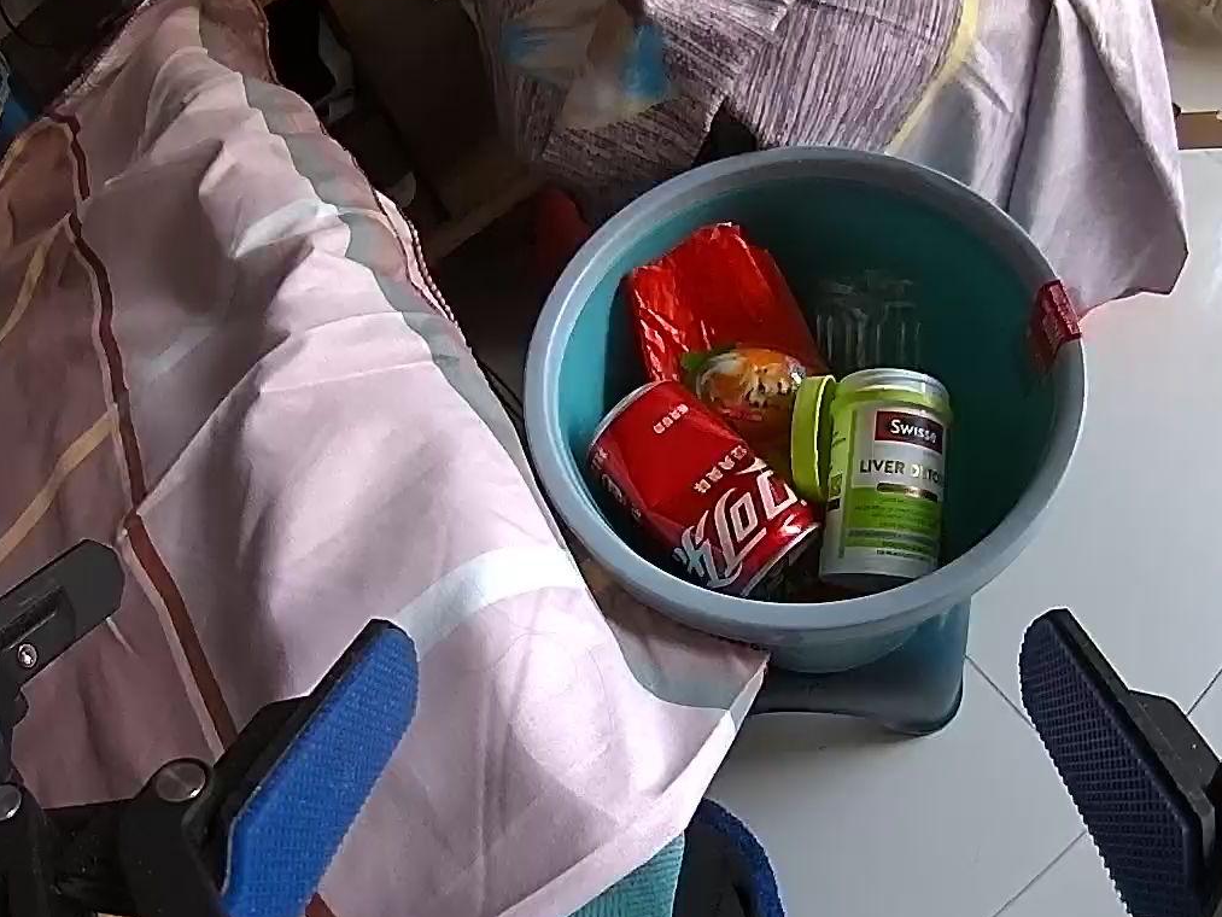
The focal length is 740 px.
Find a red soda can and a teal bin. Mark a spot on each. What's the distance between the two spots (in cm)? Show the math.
Red soda can: pixel (672, 463), depth ~ 30.6 cm
Teal bin: pixel (834, 214), depth ~ 36.0 cm
Gap across the image ~ 14.3 cm
Depth gap = 36.0 - 30.6 = 5.4 cm
Straight-line distance = sqrt(gap across the image**2 + depth gap**2) = sqrt(14.3**2 + 5.4**2) = 15.3 cm
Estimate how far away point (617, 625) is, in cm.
26.0
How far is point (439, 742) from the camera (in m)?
0.176
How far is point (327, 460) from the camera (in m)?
0.218
